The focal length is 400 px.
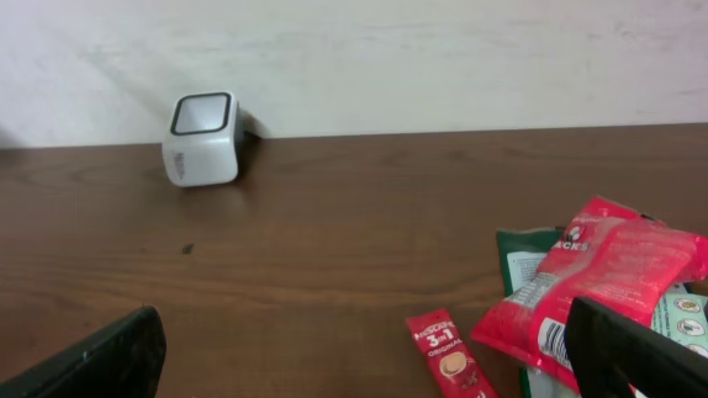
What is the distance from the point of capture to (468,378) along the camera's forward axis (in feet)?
0.82

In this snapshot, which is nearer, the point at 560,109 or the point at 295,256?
the point at 295,256

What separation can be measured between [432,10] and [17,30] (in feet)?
1.94

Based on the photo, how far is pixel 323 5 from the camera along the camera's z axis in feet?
1.73

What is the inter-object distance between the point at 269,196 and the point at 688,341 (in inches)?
15.64

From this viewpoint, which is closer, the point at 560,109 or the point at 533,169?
the point at 533,169

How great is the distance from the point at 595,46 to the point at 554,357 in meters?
0.48

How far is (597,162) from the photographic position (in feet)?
1.64

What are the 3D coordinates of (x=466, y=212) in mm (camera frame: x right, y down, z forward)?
(120, 14, 427)

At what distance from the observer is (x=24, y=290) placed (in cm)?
36.8

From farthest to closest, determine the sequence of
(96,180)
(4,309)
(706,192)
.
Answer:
(96,180) → (706,192) → (4,309)

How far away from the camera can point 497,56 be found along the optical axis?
1.800ft

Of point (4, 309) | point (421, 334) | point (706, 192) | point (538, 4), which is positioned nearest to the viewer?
point (421, 334)

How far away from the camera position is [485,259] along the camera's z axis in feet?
1.19

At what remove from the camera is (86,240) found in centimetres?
42.8

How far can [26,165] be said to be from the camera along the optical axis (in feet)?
2.00

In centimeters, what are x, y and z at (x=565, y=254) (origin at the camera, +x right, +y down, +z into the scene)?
(14.9, 3.9, 28.1)

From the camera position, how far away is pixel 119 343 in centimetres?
7.5

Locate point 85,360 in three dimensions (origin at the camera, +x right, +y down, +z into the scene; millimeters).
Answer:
(-44, 27, 67)

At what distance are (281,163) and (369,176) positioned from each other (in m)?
0.13

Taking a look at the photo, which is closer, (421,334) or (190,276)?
(421,334)

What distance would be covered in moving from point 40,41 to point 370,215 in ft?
1.83

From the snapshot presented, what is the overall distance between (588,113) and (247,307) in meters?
0.55
